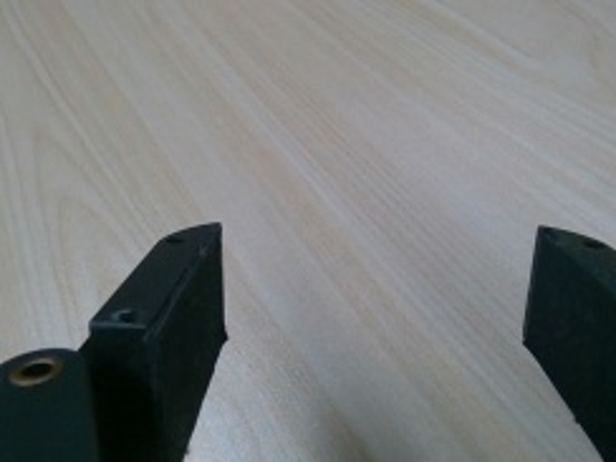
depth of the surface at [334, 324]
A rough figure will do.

15 centimetres

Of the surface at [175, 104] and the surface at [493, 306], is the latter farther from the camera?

no

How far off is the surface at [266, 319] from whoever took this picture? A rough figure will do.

15 centimetres

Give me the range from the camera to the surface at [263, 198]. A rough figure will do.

18 centimetres

